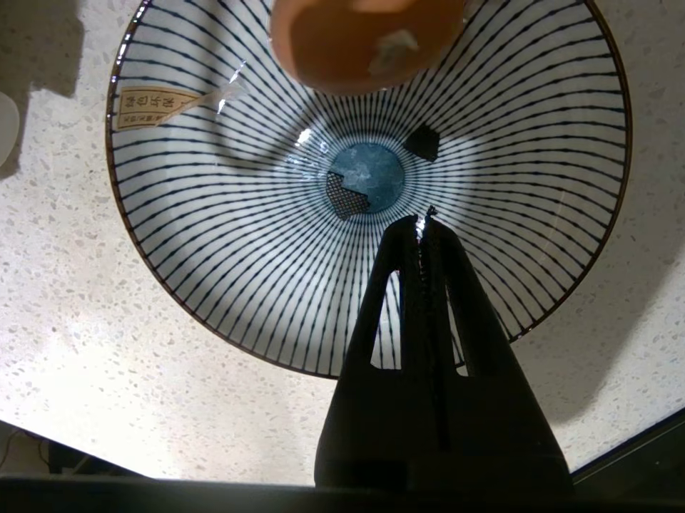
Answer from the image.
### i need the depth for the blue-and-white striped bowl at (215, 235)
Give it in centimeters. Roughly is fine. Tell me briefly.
About 19cm.

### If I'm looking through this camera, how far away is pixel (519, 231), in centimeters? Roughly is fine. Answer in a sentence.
I'd say 19cm.

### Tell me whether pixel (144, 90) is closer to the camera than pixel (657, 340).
yes

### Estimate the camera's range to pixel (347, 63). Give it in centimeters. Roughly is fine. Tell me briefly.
About 12cm.

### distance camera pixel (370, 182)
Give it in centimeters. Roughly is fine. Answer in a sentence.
It's 19cm away.

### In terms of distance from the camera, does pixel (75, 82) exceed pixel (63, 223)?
no

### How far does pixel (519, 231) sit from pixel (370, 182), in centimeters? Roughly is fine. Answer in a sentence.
My estimate is 7cm.

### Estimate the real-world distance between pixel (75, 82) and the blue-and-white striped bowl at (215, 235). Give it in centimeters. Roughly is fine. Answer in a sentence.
I'd say 8cm.

